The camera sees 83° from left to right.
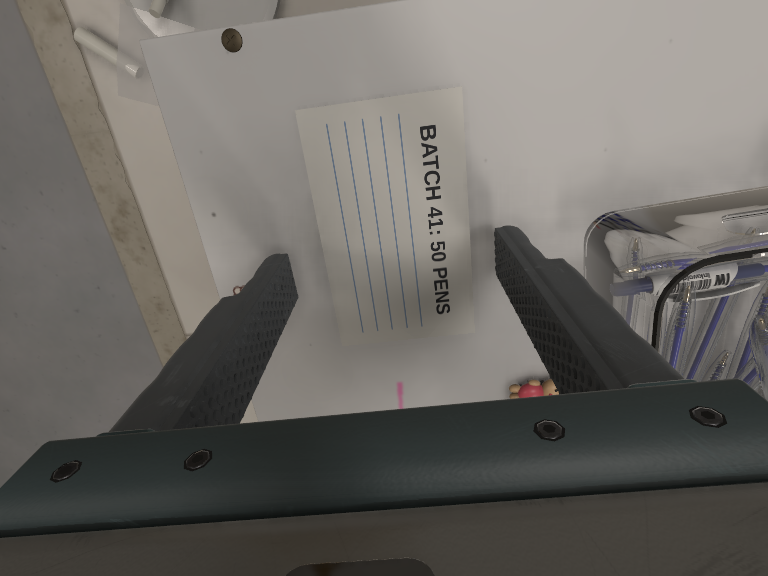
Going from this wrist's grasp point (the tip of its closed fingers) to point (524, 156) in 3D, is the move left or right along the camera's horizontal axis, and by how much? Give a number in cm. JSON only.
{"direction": "right", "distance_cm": 6.2}

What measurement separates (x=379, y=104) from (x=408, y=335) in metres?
0.122

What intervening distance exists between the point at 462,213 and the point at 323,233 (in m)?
0.071

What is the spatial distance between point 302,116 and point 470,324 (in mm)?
138

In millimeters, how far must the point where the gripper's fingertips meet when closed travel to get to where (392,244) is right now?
20

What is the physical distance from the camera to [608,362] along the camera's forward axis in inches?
3.90

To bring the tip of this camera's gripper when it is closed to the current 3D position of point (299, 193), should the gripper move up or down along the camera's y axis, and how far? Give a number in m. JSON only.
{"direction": "up", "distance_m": 0.035}

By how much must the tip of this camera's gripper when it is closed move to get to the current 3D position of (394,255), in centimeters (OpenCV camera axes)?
(0.1, -0.5, 1.9)

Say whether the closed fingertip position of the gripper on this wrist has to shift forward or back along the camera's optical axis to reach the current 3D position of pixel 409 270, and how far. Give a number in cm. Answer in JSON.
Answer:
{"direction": "forward", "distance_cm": 2.2}

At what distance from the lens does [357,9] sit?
0.599 feet

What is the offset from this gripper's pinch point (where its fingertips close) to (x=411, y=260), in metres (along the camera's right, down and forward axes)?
(0.010, -0.003, 0.020)

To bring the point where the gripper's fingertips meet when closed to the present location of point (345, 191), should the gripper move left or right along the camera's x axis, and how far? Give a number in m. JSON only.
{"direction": "left", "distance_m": 0.023}

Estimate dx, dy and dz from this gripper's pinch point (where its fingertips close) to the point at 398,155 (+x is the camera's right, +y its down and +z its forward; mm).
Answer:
(3, -51, -2)

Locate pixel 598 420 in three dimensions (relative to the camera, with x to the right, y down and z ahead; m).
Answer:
(0.034, 0.021, 0.070)

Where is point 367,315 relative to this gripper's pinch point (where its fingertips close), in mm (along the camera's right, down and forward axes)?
(-13, 27, 34)

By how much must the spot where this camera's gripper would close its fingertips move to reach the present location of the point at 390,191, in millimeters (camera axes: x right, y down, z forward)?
(-1, -36, 5)

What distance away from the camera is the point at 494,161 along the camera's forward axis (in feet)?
0.679

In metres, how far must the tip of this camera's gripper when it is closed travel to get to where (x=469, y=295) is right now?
0.053

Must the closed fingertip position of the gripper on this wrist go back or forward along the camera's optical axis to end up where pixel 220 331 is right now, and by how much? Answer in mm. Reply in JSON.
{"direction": "back", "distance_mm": 68}

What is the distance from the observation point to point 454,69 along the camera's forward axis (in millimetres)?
191
